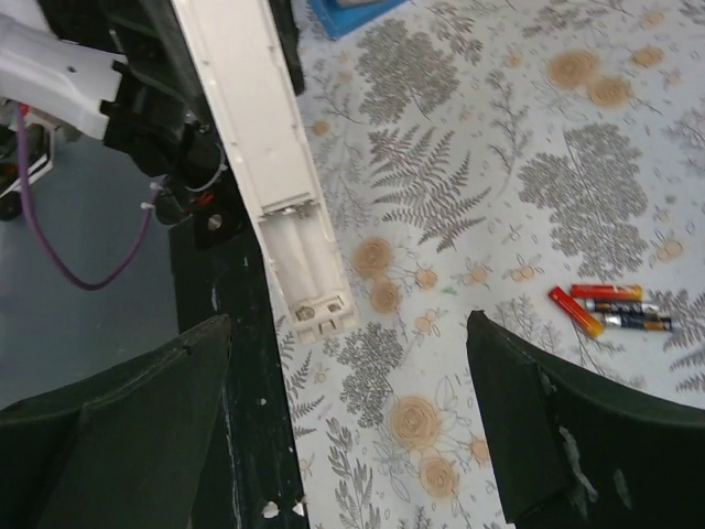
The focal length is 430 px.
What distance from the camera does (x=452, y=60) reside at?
1.404 ft

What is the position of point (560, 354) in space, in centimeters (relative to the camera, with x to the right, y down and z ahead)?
(14.7, 6.0, 30.5)

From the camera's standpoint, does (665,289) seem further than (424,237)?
No

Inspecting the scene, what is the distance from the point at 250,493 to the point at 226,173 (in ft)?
1.126

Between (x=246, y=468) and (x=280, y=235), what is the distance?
0.300 metres

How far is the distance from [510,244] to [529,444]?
269mm

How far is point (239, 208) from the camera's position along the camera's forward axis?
0.486 meters

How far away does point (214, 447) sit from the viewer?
40.7 cm

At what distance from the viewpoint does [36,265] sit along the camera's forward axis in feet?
2.137

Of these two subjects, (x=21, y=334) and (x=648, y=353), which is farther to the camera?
(x=21, y=334)

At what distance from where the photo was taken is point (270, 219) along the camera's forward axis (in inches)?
6.51

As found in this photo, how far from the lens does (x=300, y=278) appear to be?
17.5 cm

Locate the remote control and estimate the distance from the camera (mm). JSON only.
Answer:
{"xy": [280, 186], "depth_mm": 158}

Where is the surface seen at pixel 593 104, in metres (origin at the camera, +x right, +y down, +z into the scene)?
(0.197, -0.135, 0.351)

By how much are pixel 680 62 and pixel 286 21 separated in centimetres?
33.4

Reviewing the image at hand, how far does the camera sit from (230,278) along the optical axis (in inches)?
18.38

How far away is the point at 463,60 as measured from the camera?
42.2cm

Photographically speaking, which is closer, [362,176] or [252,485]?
[252,485]
